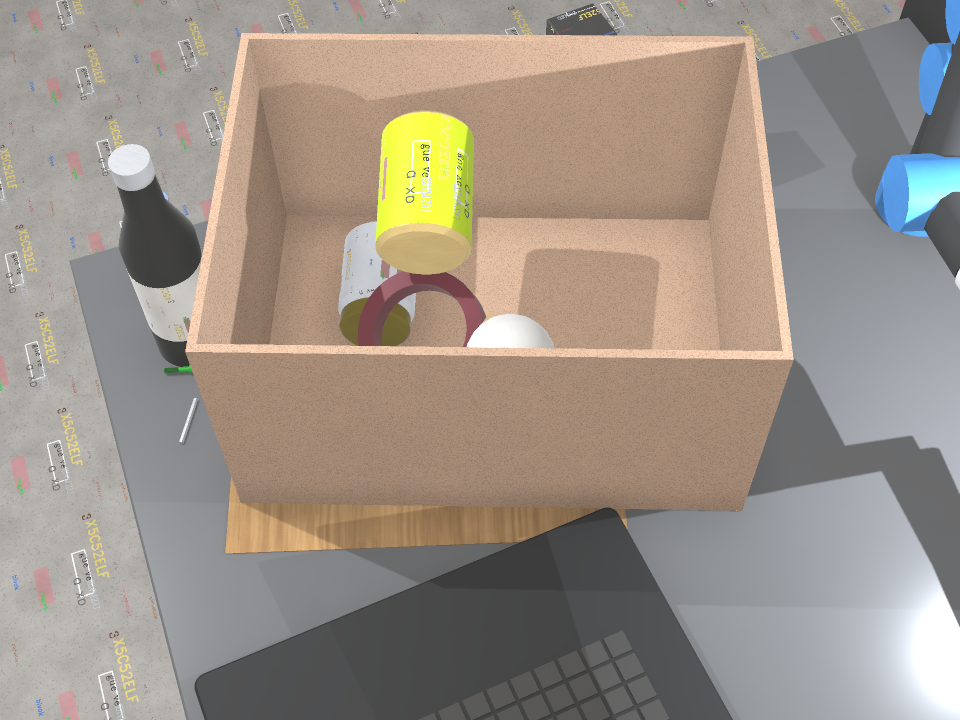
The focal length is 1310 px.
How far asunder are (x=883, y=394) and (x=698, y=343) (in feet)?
0.521

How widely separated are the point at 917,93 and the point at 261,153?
0.649m

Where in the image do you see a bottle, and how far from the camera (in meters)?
[157, 251], 1.000 meters

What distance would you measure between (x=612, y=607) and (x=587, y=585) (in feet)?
0.083

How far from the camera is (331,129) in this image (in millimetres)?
1112

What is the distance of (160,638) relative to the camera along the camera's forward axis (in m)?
1.814

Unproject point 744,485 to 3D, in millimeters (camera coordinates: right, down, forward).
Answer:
(203, 96, 1006)

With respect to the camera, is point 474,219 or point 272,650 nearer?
point 272,650

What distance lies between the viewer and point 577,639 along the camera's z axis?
3.193ft

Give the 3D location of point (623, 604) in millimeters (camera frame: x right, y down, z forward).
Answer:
(108, 184, 988)

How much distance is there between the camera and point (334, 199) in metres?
1.189

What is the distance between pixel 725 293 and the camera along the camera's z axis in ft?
3.601

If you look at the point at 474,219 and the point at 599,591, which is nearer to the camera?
the point at 599,591

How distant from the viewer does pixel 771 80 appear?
130.0cm

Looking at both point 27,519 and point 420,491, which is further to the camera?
point 27,519

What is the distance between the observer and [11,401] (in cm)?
202.7

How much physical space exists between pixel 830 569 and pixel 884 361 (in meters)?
0.205

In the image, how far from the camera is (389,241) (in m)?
0.995
